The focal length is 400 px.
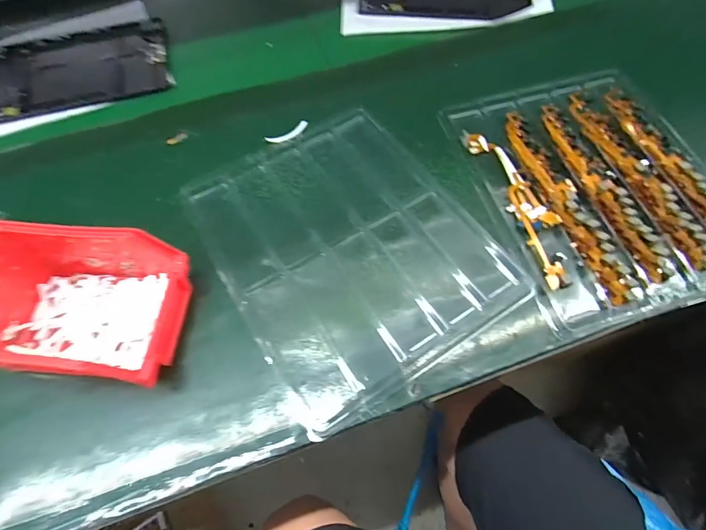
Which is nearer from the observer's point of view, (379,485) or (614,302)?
(614,302)

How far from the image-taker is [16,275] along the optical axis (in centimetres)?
31.9

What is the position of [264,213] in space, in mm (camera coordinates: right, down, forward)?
(-87, -50, 387)

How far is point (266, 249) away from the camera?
364 millimetres

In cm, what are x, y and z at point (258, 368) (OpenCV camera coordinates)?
(-7.5, 8.2, 31.6)

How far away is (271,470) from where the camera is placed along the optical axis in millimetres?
899

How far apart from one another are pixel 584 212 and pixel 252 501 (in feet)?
2.829

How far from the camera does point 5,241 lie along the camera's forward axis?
30.3cm

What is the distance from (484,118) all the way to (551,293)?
0.212 meters

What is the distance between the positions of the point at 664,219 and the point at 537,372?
27.44 inches

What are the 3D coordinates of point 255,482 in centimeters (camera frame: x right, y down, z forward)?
(-21.6, 48.1, 88.0)

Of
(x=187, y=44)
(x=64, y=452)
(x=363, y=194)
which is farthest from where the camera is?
(x=187, y=44)

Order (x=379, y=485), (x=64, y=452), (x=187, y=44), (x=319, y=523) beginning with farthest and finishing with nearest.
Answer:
(x=379, y=485)
(x=187, y=44)
(x=319, y=523)
(x=64, y=452)

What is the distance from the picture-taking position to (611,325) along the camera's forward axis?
32.5cm

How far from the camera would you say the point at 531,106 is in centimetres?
44.8

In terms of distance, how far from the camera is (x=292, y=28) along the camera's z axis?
556mm

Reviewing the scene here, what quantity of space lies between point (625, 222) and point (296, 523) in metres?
0.501

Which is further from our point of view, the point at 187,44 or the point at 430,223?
the point at 187,44

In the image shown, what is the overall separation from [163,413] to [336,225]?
0.212m

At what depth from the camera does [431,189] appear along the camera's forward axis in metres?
0.399

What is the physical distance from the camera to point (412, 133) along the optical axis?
0.433m

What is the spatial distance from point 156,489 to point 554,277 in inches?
13.86
